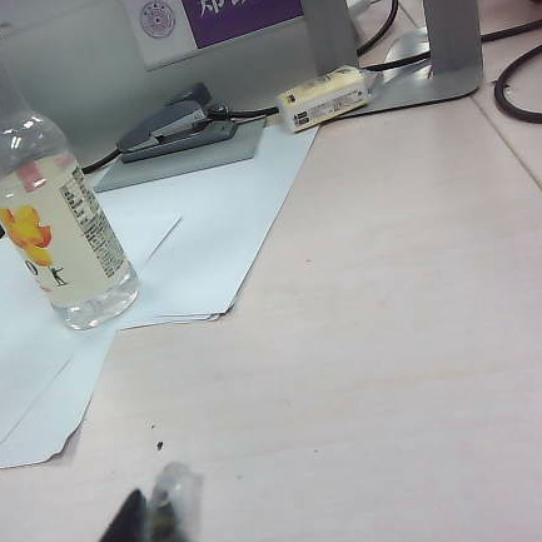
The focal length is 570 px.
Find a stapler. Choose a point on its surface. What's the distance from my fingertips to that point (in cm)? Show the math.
Where the fingertips would meet: pixel (148, 498), depth ≈ 9.6 cm
Stapler: pixel (182, 125), depth ≈ 61.1 cm
Forward = object depth − fingertip depth = 61.1 − 9.6 = 51.5 cm
Right of the fingertips ≈ -1.2 cm
Down from the fingertips ≈ -20.0 cm
Total distance = √(forward² + right² + down²) = √(51.5² + (-1.2)² + (-20.0)²) = 55.3 cm
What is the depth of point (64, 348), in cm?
39.4
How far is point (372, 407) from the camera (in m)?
0.266
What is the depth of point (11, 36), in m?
0.621
